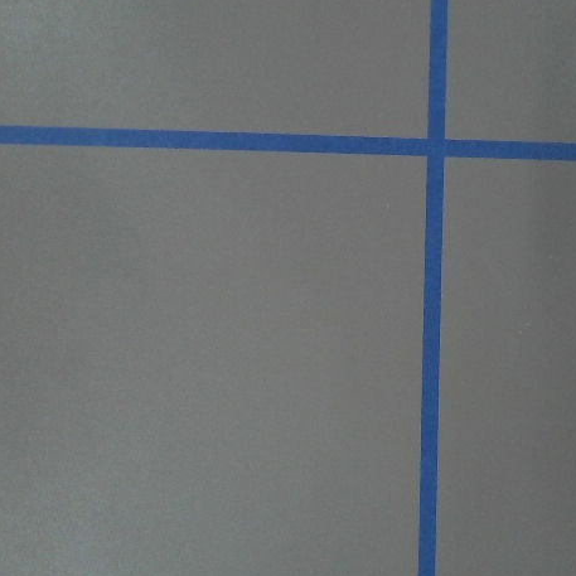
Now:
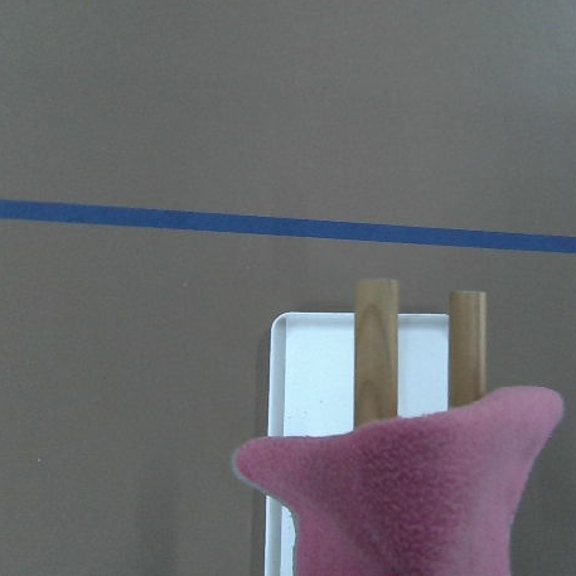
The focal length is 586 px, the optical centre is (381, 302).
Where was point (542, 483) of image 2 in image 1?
out of view
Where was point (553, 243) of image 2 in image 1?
out of view
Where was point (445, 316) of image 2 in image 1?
out of view
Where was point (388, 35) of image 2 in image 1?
out of view
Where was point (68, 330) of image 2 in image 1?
out of view
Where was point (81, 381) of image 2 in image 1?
out of view
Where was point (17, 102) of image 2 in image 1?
[567, 51]
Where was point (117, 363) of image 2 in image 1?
out of view
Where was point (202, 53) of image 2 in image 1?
out of view
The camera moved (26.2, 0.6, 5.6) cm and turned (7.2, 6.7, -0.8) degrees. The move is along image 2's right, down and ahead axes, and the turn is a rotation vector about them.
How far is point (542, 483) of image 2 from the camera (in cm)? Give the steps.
Same point in image 1: out of view, so can't triangulate
Estimated depth: about 33.6 cm
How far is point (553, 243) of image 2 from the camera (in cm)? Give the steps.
Same point in image 1: out of view, so can't triangulate
Estimated depth: about 35.2 cm
